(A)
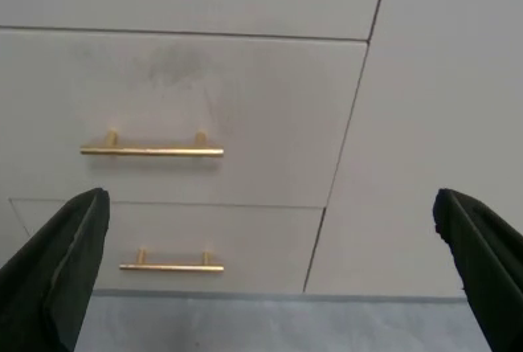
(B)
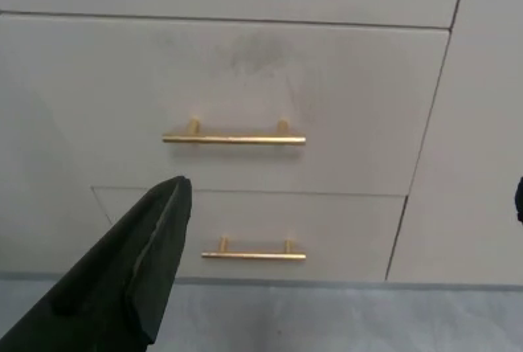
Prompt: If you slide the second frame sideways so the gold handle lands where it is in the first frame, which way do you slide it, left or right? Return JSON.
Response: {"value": "left"}

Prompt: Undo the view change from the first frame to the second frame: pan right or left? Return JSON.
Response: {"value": "right"}

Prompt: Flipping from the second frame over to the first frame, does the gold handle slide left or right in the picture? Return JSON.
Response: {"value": "left"}

